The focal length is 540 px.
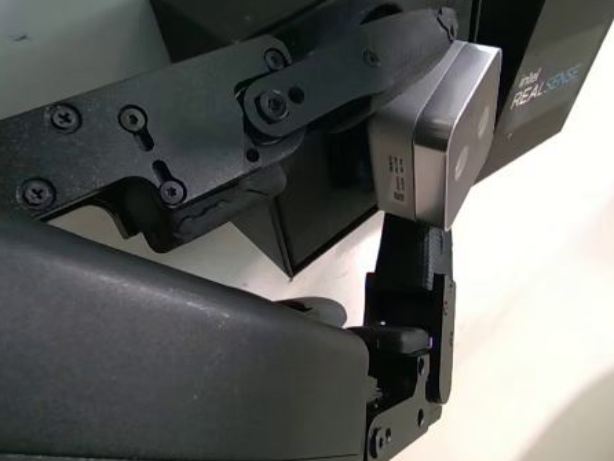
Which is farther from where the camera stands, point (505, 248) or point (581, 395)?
point (581, 395)

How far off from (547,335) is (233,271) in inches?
29.14

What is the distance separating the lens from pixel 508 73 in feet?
0.71

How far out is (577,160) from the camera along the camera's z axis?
513mm

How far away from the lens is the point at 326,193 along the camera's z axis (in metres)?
0.17

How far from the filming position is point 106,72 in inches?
5.29

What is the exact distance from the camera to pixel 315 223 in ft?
0.56

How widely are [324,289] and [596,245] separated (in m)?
0.77

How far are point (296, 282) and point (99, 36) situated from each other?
0.16m

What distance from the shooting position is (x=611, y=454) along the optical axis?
0.78m

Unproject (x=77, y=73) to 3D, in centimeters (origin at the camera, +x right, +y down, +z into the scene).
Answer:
(-5.5, -3.8, 13.0)

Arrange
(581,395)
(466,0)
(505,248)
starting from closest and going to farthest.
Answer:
(466,0) → (505,248) → (581,395)

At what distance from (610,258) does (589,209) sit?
23.3 cm

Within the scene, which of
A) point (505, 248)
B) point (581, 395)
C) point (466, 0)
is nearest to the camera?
point (466, 0)

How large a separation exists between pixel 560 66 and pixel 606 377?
29.01 inches

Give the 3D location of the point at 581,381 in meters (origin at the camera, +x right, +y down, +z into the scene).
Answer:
(0.414, 0.228, 0.809)

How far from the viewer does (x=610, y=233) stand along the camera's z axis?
2.954ft

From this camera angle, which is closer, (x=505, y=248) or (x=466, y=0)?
(x=466, y=0)

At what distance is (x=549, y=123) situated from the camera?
26.8 cm

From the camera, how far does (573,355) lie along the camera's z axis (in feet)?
2.69

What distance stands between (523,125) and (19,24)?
21.1 cm

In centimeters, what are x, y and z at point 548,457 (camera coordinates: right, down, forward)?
(34.1, 32.0, 76.4)
